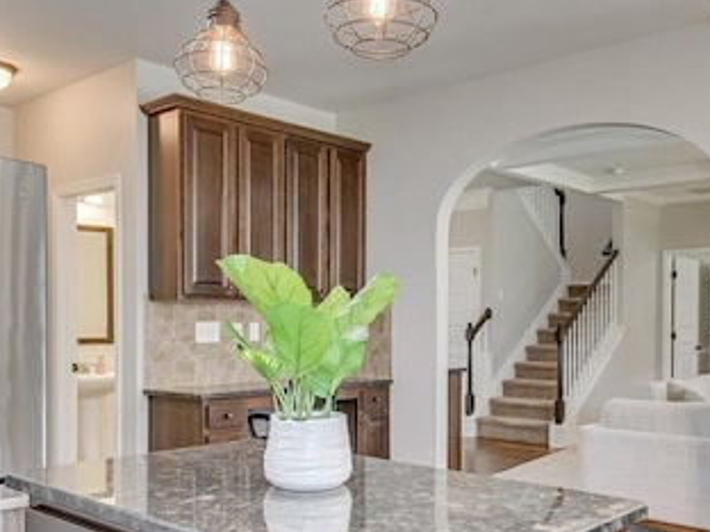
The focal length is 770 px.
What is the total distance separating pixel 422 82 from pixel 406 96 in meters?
0.31

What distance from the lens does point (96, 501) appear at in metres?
1.55

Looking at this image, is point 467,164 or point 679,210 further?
point 679,210

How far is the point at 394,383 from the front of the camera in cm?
531

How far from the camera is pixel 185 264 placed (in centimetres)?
440

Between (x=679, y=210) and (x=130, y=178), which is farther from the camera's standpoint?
(x=679, y=210)

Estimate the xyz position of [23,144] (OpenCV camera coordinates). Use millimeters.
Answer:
(-2284, -831, 5567)

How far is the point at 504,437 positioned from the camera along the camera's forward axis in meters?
8.50

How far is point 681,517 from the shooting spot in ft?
13.8

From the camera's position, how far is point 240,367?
499 cm

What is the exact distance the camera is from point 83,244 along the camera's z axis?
602 centimetres

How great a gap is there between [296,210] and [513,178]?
3609mm

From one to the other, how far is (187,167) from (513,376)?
5.89 meters

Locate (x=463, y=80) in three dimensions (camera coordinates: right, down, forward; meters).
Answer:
(0.70, -1.17, 4.98)

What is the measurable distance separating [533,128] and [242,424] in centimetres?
243

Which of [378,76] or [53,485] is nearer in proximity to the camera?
[53,485]

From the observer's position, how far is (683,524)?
420 centimetres

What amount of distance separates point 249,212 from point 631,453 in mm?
2685

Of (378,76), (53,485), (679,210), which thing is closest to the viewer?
(53,485)

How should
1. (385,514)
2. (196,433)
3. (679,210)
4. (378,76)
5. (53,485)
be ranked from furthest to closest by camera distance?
(679,210) → (378,76) → (196,433) → (53,485) → (385,514)

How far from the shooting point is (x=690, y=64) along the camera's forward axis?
13.2 ft

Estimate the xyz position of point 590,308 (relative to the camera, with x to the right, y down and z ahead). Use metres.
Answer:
(2.83, 0.51, 9.11)

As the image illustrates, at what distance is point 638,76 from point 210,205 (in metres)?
2.48
